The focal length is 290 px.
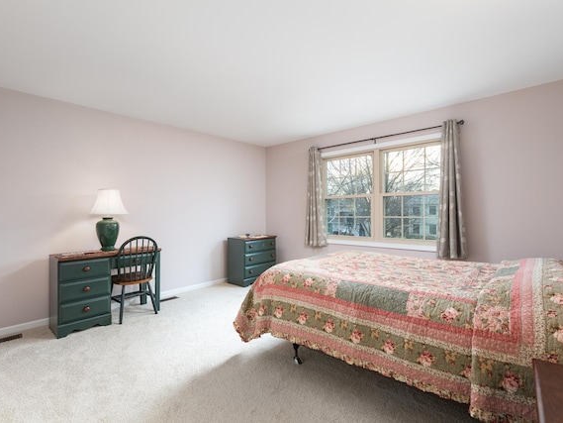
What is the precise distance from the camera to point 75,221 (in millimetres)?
3144

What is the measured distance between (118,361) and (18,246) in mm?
1674

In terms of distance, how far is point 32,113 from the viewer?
2.87 meters

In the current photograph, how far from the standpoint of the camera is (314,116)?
3708mm

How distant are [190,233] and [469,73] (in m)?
3.74

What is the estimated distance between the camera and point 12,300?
2.74 meters

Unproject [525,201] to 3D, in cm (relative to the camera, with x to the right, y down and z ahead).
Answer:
(247, -10, 300)

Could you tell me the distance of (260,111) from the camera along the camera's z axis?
137 inches

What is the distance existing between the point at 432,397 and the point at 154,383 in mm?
1789

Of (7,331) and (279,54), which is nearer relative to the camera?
(279,54)

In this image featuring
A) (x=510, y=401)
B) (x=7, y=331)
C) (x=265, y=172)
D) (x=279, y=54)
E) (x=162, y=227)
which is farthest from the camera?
(x=265, y=172)

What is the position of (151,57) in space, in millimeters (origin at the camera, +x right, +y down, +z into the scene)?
(-1037, -1223, 2263)

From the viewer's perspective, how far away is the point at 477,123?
3.26 m

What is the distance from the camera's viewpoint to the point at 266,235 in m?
5.05

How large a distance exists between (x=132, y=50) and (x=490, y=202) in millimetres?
3727

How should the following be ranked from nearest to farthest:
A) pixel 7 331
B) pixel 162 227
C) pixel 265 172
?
pixel 7 331 < pixel 162 227 < pixel 265 172

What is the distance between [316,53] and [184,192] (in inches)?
106

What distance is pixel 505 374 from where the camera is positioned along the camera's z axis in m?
1.23

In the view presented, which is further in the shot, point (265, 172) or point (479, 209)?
point (265, 172)

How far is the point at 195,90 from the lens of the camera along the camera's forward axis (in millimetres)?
2869

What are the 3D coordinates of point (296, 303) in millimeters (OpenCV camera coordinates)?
(102, 653, 2048)

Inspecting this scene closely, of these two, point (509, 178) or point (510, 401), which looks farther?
point (509, 178)

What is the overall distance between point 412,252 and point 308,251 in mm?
1572
